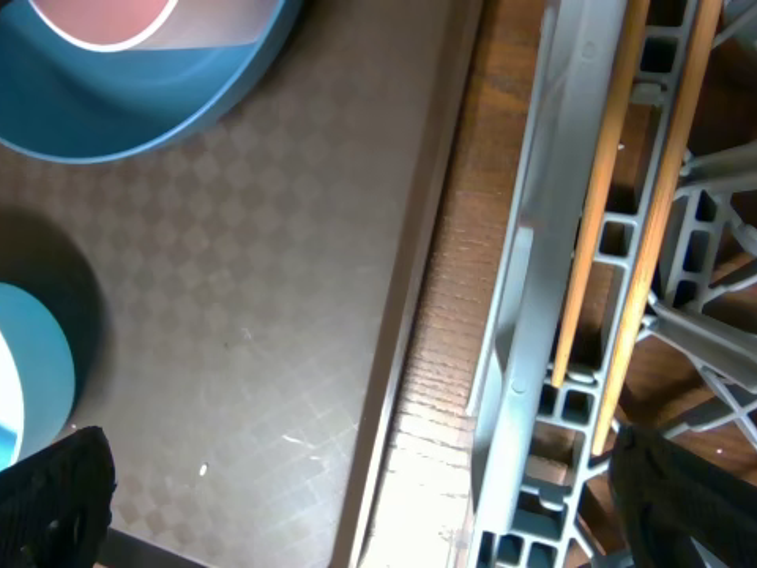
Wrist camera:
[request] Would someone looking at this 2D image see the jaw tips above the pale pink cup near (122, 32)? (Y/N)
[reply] N
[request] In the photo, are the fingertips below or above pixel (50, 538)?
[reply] above
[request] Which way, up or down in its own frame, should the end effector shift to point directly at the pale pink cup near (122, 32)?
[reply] up
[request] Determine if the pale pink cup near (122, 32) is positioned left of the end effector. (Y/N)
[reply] Y
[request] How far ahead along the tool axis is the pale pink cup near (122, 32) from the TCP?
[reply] 198 mm
